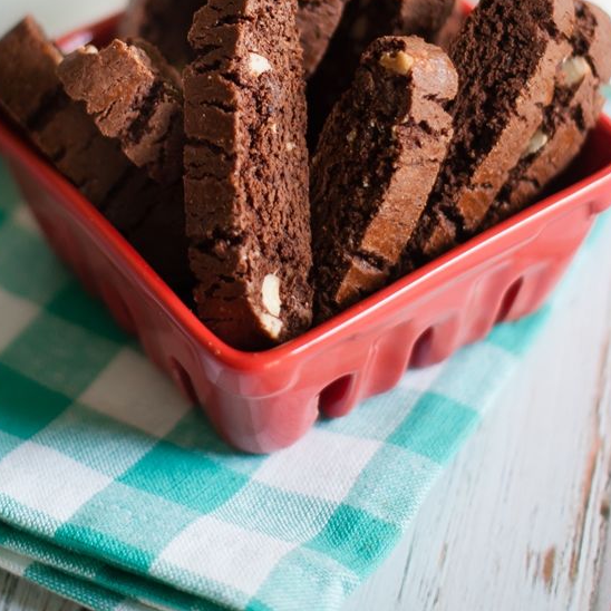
Prompt: Depth reading at the red ceramic basket at x=340, y=341?
A: 0.206 metres
B: 0.588 metres
C: 0.415 metres
D: 0.292 metres
Response: C

Prompt: Length of the straight line joining the stack of biscotti at x=313, y=98 and the red ceramic basket at x=340, y=341?
A: 0.044 metres
B: 0.063 metres
Response: B

Prompt: What distance separates the biscotti slice at x=250, y=161 from the camera?
A: 0.101 metres
B: 0.050 metres
C: 0.411 metres
D: 0.203 metres
Response: C

Prompt: Depth reading at the stack of biscotti at x=313, y=98?
A: 0.451 metres
B: 0.267 metres
Response: A

Prompt: What distance is the point at x=588, y=78 from the camera at?
A: 0.436 metres
B: 0.263 metres
Response: A

